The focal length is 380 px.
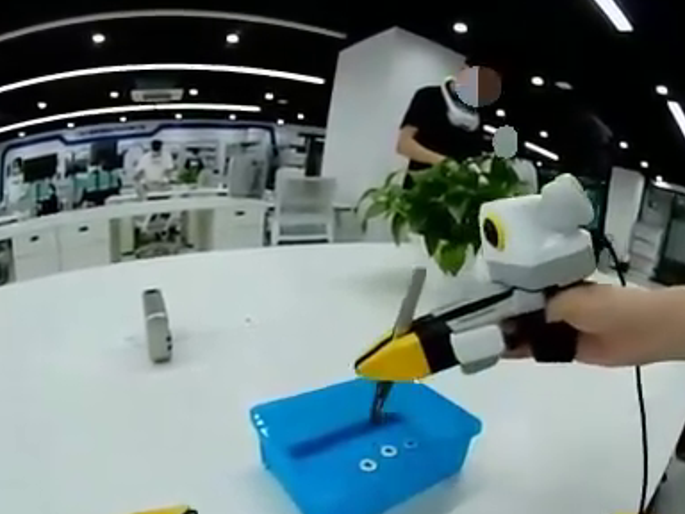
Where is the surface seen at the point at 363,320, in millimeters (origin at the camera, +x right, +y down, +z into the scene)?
(35, 109, 640)

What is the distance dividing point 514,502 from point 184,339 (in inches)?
19.06

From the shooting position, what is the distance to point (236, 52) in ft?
13.753

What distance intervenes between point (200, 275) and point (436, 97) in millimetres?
1197

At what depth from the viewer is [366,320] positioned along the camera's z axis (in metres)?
0.641

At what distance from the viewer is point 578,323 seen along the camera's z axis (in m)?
0.213

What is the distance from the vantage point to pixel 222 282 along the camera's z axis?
80.9 centimetres

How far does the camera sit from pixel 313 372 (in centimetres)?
45.7

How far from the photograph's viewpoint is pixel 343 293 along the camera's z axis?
779 millimetres

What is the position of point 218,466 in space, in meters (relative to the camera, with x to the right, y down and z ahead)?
(-0.117, 0.175, 0.282)

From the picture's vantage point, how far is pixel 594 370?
494 mm

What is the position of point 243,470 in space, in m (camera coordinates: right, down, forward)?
(-0.093, 0.177, 0.280)

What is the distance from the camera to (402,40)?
2.878 meters

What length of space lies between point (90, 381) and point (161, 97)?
5.754 metres

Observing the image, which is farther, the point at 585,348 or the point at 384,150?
the point at 384,150

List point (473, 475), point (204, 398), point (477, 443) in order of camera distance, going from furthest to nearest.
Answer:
point (204, 398)
point (477, 443)
point (473, 475)

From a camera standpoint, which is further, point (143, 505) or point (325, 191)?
point (325, 191)

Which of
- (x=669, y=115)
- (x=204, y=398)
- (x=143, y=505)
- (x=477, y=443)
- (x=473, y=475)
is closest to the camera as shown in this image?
(x=143, y=505)

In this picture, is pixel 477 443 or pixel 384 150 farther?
pixel 384 150

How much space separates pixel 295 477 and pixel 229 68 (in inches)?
202.57

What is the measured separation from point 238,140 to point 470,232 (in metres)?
5.399

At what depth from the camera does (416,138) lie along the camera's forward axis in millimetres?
1542

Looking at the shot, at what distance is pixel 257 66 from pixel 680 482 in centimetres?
528.4
